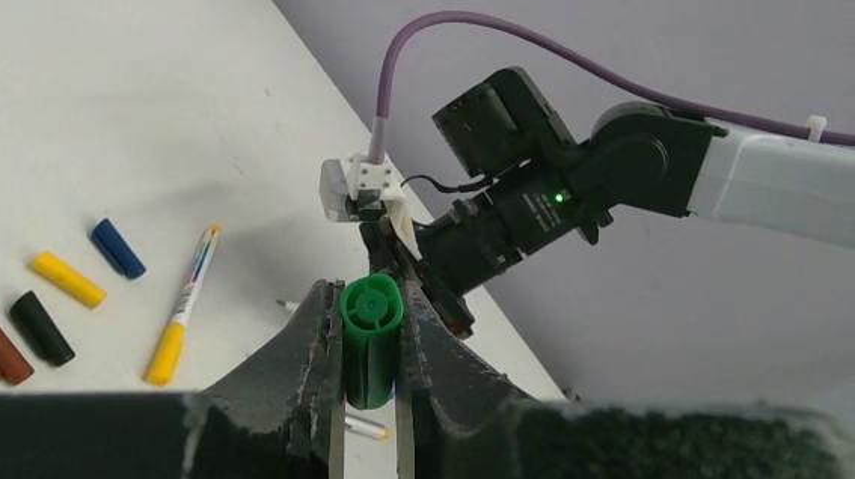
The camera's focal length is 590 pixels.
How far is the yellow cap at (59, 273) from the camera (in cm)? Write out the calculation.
Physical span ~ 4.2 cm
Edge pixels: (36, 258), (102, 300)
Span in the image = sqrt((102 - 36)**2 + (300 - 258)**2) = 78 px
Depth = focal length * physical span / span in the image = 590 * 4.2 / 78 = 31.8 cm
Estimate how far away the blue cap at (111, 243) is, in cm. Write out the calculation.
Physical span ~ 4.0 cm
Edge pixels: (97, 225), (136, 277)
Span in the image = sqrt((136 - 97)**2 + (277 - 225)**2) = 65 px
Depth = focal length * physical span / span in the image = 590 * 4.0 / 65 = 36.3 cm
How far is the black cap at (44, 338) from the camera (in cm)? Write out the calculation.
Physical span ~ 3.9 cm
Edge pixels: (18, 300), (61, 363)
Span in the image = sqrt((61 - 18)**2 + (363 - 300)**2) = 76 px
Depth = focal length * physical span / span in the image = 590 * 3.9 / 76 = 30.3 cm
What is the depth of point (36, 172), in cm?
36.4
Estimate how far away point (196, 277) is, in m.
0.400
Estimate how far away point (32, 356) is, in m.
0.297
